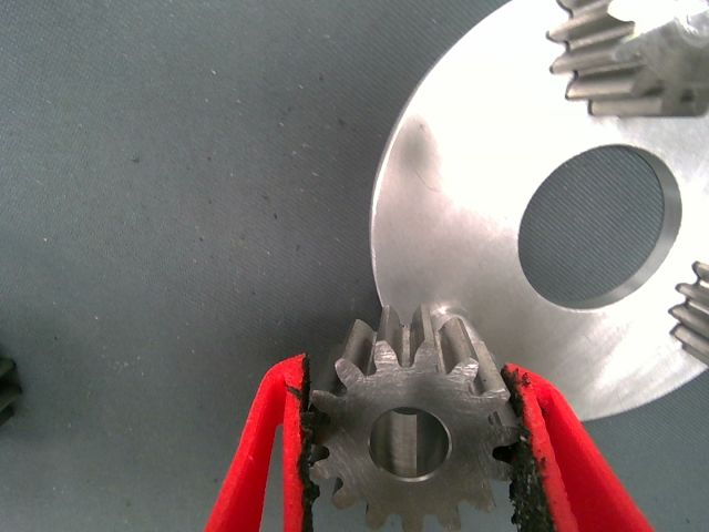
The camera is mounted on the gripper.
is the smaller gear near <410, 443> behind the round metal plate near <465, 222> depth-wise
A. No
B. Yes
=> A
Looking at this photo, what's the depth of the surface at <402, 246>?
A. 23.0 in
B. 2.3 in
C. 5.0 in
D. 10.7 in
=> C
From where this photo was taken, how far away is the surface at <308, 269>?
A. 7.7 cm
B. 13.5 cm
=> B
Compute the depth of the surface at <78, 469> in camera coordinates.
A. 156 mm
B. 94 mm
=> A
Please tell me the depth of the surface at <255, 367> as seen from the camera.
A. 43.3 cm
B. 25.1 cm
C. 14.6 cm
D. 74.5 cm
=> C
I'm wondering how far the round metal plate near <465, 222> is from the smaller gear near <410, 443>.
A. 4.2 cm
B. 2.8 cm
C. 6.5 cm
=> C
